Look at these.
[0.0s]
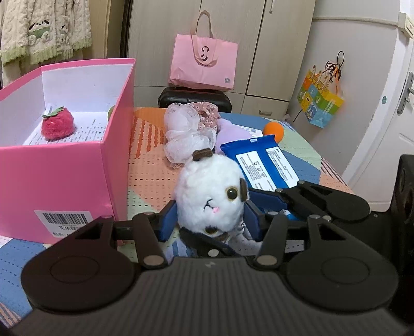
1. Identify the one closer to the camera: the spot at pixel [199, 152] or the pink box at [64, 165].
pink box at [64, 165]
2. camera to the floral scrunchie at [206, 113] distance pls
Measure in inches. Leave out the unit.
11.3
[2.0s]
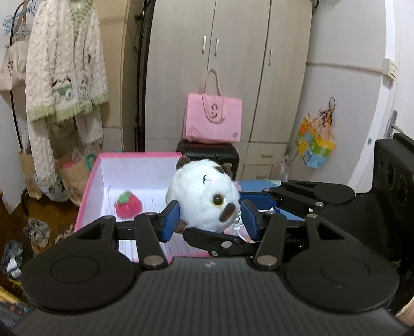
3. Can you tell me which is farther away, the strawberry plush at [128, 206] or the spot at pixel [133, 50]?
spot at pixel [133, 50]
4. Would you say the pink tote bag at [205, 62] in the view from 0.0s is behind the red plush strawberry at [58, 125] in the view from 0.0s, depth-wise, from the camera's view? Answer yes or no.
yes
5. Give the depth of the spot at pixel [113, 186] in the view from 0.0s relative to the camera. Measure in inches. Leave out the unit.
4.4
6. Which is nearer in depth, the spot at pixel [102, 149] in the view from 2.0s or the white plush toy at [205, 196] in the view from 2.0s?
white plush toy at [205, 196] in the view from 2.0s
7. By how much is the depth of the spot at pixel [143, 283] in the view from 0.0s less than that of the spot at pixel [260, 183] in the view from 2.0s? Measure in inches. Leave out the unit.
21.7
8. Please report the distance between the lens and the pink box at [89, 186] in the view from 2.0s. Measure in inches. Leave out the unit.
12.2
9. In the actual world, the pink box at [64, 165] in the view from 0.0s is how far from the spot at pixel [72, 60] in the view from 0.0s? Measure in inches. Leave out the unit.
44.1
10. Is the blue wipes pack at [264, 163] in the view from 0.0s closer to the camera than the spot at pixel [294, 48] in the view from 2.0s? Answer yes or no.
yes
